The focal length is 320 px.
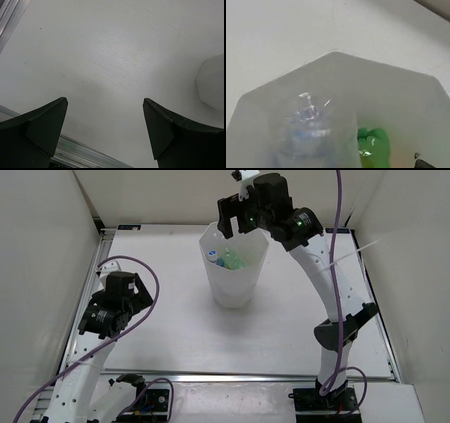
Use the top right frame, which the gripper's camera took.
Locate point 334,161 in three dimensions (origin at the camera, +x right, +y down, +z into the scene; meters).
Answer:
(-0.004, 0.084, 0.342)

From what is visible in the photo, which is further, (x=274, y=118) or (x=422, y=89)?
(x=274, y=118)

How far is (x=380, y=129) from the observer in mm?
355

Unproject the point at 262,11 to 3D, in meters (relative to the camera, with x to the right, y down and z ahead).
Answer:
(-0.143, -0.134, 0.626)

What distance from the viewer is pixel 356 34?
0.60m

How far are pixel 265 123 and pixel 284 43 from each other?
325mm

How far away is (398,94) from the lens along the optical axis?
0.952ft

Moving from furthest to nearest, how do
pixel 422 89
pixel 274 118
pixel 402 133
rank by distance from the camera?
pixel 402 133
pixel 274 118
pixel 422 89

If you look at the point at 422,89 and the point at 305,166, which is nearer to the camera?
the point at 422,89

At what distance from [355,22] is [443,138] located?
0.38 metres

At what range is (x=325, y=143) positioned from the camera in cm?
33.9

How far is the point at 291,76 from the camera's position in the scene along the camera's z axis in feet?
0.89

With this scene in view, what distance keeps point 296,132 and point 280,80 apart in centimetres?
8.5

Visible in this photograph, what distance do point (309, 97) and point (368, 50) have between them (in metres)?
0.30

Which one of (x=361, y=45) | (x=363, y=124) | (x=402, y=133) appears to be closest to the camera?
(x=402, y=133)

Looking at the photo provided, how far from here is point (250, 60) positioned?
59.0cm

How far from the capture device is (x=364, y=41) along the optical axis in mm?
592

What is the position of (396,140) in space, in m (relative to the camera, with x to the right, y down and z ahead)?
(0.063, 0.062, 0.348)

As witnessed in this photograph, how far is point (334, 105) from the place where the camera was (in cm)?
32.9

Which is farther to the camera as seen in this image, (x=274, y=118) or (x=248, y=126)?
(x=274, y=118)

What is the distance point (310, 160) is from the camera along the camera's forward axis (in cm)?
33.8

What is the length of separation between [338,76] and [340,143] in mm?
90

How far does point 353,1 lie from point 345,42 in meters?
0.08
